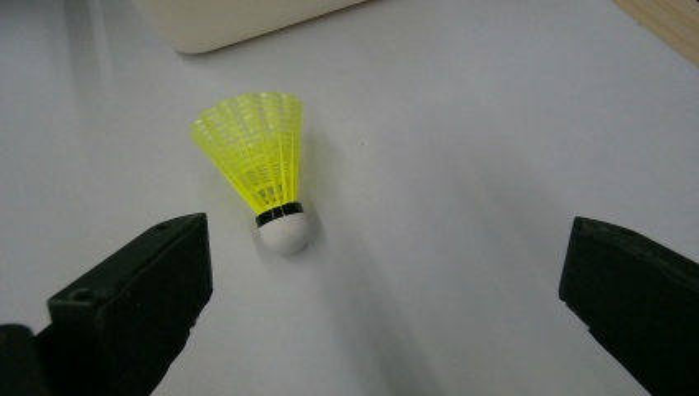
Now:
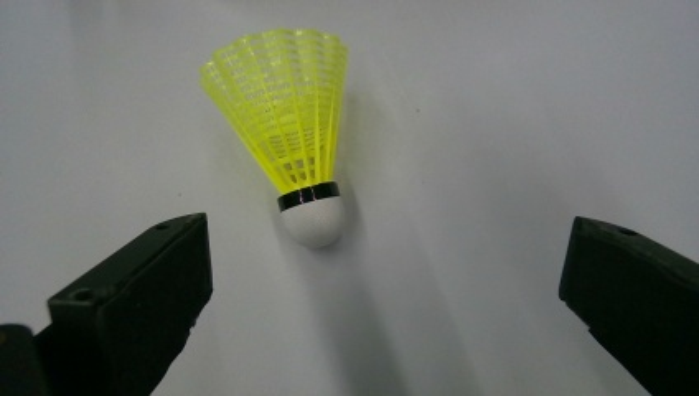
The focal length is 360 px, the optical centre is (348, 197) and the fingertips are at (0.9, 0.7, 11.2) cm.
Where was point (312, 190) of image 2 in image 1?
[281, 208]
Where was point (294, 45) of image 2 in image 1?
[260, 104]
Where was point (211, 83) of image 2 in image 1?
[200, 135]
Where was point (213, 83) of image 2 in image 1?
[201, 135]
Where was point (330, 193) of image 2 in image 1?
[295, 210]
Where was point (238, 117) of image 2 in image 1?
[221, 159]
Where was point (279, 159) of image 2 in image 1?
[254, 187]
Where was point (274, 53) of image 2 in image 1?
[246, 110]
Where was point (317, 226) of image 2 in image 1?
[288, 236]
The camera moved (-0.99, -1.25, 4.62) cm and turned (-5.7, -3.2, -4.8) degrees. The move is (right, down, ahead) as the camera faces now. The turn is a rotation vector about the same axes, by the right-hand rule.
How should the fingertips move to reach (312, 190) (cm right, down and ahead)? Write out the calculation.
In image 1: (281, 208)
Lens distortion: small
Corrected for the turn = (281, 208) rotated by (5.7, 3.2, 4.8) degrees = (302, 167)
Shift in y = 167 - 190 = -23 px
Pixels from centre = 167 - 197 = -30 px
Depth = (focal length * move down - pixels from centre * move ahead) / shift = (360 * (-1.25) - (-30) * 4.62) / (-23) = (-450 - (-138.6)) / (-23) = -311.4 / (-23) = 13.5 cm
Right of the camera = (x - centre x) * depth / focal length = (312 - 348) * 13.5 / 360 = -1.4 cm
Down from the camera = (y - centre y) * depth / focal length = (190 - 197) * 13.5 / 360 = -0.3 cm
From the fingertips = (right, down, depth) - fingertips = (-1.4, -0.3, 13.5) - (0.9, 0.7, 11.2) = (-2.3, -1.0, 2.3) cm
Would closing now pinch that exact spot? no
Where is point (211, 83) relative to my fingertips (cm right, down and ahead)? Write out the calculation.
In image 1: (200, 135)
Lens distortion: small, but the shift is too small to rely on once the turn is undone
Depth ~ 14.0 cm
Right of the camera = (x - centre x) * depth / focal length = (211 - 348) * 14.0 / 360 = -5.3 cm
Down from the camera = (y - centre y) * depth / focal length = (83 - 197) * 14.0 / 360 = -4.4 cm
From the fingertips = (right, down, depth) - fingertips = (-5.3, -4.4, 14.0) - (0.9, 0.7, 11.2) = (-6.2, -5.1, 2.8) cm
Would closing now pinch that exact spot? no
